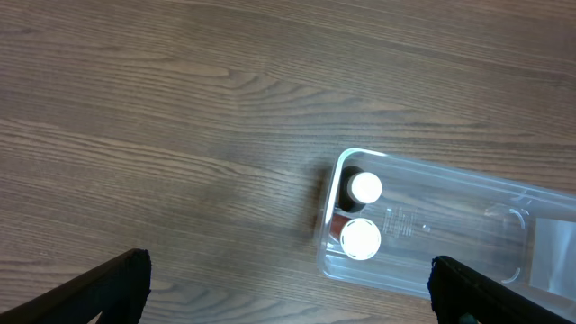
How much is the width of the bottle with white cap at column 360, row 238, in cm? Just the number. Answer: 3.3
